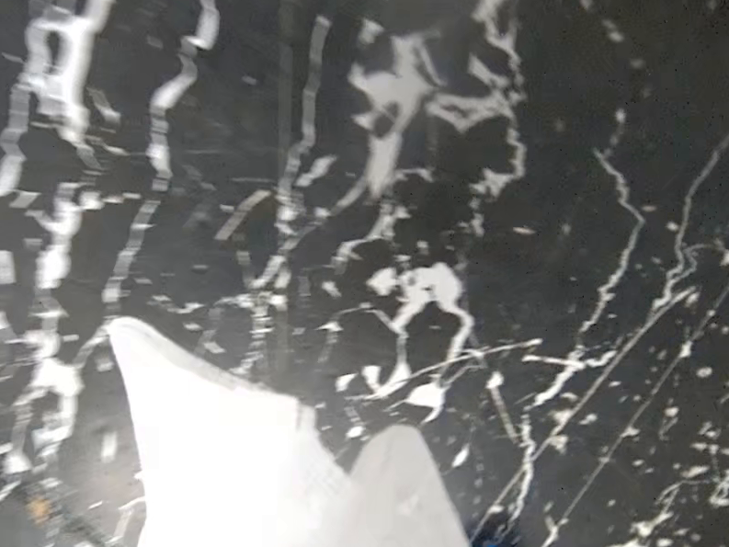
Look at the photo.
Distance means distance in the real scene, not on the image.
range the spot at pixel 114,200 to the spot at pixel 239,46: 5.9 centimetres
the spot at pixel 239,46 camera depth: 18.2 centimetres
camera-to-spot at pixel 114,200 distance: 18.9 centimetres
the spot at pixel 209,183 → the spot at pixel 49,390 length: 8.9 centimetres
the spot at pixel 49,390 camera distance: 19.7 centimetres
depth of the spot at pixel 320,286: 18.6 centimetres
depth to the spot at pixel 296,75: 18.2 centimetres
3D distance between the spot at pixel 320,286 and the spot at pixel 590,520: 10.0 centimetres
